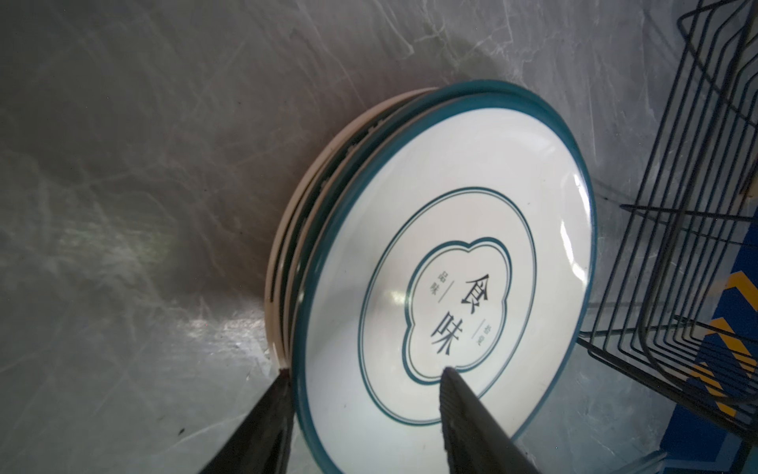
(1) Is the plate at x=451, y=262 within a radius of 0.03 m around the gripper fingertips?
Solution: no
